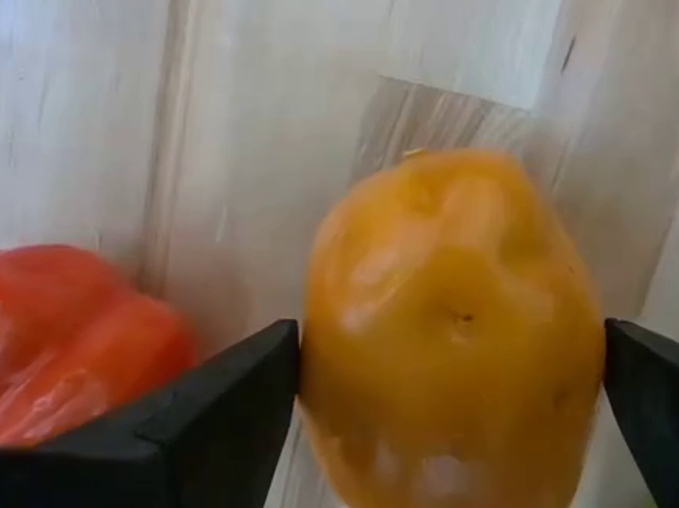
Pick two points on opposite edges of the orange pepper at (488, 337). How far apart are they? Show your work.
Actual span ~ 6.0 cm
Opposite edges: (304, 337), (603, 337)
Span in pixels = 603 - 304 = 299 px
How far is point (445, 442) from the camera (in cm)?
9.2
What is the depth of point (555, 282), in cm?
9.6
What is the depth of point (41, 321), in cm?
10.1
